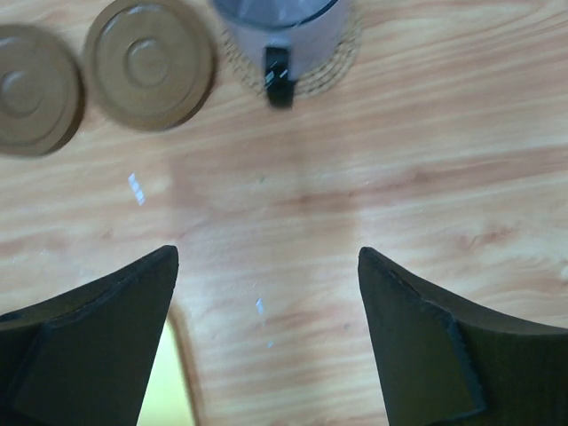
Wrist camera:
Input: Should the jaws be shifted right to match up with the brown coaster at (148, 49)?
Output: No.
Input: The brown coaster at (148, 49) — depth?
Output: 275mm.
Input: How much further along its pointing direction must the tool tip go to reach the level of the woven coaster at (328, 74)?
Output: 171mm.
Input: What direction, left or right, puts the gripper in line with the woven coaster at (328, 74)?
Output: Right.
